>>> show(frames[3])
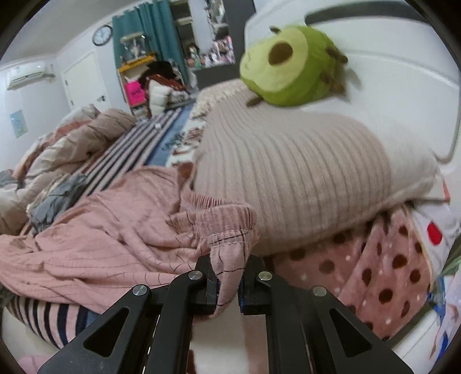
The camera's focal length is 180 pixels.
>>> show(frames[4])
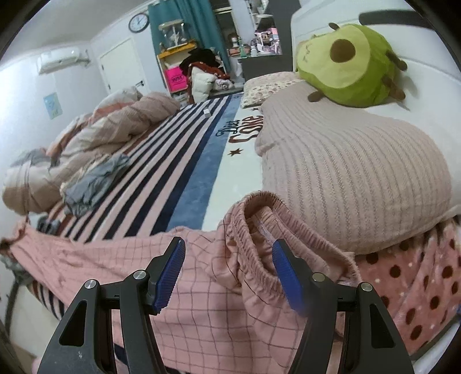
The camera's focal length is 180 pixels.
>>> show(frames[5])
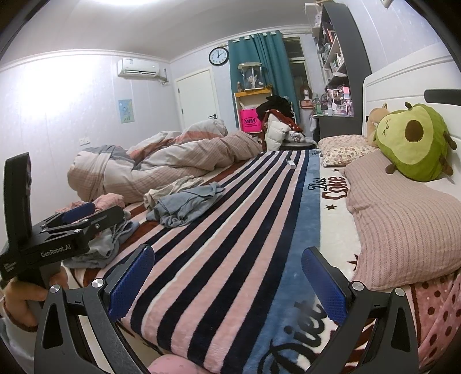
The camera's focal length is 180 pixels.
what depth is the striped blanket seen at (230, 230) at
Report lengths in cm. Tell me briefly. 47.2 cm.
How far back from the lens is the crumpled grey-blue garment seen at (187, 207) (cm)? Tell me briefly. 55.9 cm or so.
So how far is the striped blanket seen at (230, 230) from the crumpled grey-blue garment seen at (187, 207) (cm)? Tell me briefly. Close to 17.0 cm.
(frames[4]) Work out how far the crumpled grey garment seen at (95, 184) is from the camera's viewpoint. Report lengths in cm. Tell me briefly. That's 44.4 cm.
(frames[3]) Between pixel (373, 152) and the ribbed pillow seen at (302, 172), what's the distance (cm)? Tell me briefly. Best guess: 10.2 cm.
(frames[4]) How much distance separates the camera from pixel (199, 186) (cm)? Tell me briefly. It's 37.3 cm away.
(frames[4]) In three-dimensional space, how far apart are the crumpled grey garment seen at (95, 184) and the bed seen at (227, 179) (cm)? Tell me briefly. 41.9 cm
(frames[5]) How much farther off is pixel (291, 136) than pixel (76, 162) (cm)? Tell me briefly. Pixel (291, 136) is 130.8 cm farther back.
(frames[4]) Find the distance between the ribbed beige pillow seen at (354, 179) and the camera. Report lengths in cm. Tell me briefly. 15.3 cm or so.
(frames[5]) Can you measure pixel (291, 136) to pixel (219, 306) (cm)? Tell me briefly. Looks like 203.6 cm.
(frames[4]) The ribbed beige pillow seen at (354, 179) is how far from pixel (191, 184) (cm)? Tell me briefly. Roughly 31.7 cm.
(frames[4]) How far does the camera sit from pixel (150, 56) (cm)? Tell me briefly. 216.4 cm.
